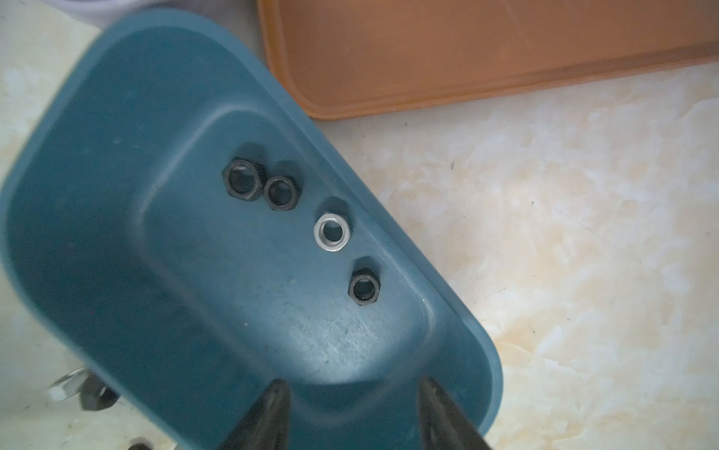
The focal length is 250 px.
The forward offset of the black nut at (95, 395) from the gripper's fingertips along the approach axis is 5.9 cm.
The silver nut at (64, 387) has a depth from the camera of 19.6 cm.
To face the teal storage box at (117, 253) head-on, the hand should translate 15.6 cm left and 0.7 cm up.
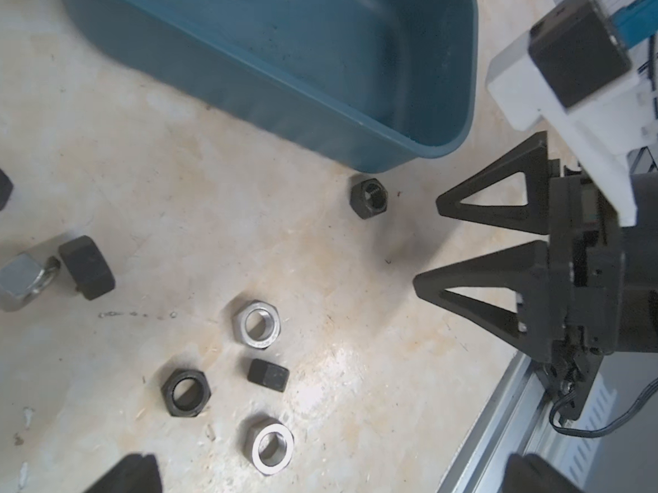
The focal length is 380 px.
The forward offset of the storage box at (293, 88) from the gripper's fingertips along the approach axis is 12.5 cm.
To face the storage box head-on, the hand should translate 1.2 cm left and 7.2 cm up.
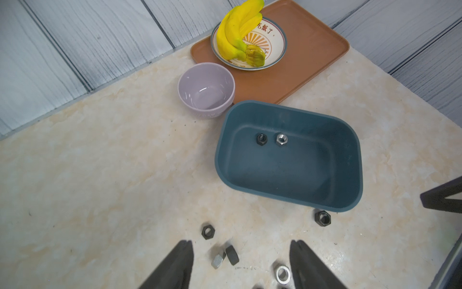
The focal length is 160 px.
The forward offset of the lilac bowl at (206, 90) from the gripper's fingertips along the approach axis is 32.3 cm.
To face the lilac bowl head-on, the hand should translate 6.8 cm left and 4.0 cm up.
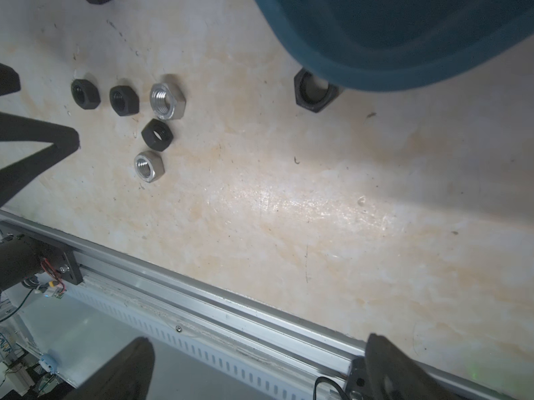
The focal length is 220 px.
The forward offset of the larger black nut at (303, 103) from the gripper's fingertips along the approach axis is 8.1 cm.
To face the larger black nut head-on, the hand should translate 2.4 cm right and 8.2 cm up.
